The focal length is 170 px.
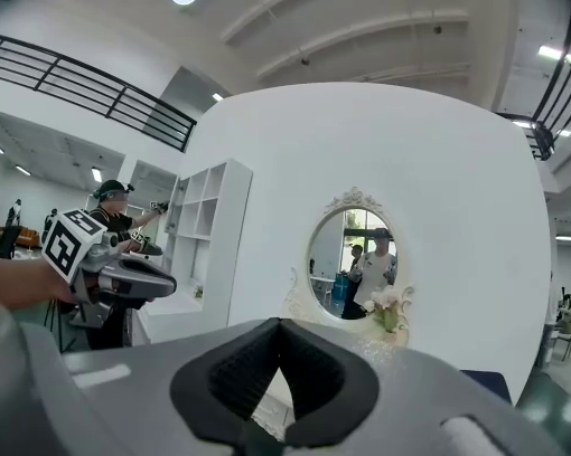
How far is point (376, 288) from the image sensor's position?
70.6cm

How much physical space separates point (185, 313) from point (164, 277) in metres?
0.972

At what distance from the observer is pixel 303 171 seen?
3.500ft

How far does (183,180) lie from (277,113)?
4.095ft

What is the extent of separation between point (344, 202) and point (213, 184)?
1.065 meters

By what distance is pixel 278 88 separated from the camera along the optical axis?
60.60 inches

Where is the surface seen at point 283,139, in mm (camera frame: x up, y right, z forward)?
(699, -10, 1255)

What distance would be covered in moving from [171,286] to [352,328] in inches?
30.59

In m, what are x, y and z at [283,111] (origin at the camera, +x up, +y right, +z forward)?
(1.044, -0.010, 1.358)

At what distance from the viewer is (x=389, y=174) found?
762 mm

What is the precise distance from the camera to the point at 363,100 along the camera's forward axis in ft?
3.080

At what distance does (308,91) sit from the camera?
1.258m

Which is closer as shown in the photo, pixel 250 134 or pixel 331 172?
pixel 331 172

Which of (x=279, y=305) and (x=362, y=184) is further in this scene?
(x=279, y=305)

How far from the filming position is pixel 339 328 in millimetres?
717

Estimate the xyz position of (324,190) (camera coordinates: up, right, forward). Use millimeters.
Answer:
(216, 221, 952)

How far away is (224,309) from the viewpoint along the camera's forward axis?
1175mm

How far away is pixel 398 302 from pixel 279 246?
28.03 inches

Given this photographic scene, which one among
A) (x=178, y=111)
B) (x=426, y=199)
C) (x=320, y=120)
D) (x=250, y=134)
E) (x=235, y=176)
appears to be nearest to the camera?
(x=426, y=199)

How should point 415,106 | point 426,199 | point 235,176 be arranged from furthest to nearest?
point 235,176 > point 415,106 > point 426,199

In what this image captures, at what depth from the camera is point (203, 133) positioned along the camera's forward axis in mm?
2447

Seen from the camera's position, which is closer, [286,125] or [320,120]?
[320,120]

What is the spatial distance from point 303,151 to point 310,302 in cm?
95.3
